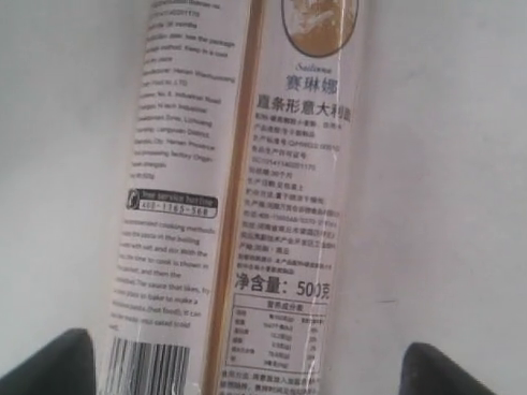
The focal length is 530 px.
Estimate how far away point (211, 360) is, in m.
0.191
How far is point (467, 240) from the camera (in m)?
0.228
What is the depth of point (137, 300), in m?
0.196
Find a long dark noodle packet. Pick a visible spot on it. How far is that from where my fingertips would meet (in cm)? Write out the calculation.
Where the fingertips would meet: pixel (249, 374), depth ≈ 12.0 cm
Long dark noodle packet: pixel (233, 215), depth ≈ 19.8 cm
Forward = object depth - fingertip depth = 19.8 - 12.0 = 7.8 cm
Right of the fingertips ≈ -0.6 cm
Down from the fingertips ≈ -3.9 cm
Straight-line distance = √(forward² + right² + down²) = √(7.8² + (-0.6)² + (-3.9)²) = 8.7 cm
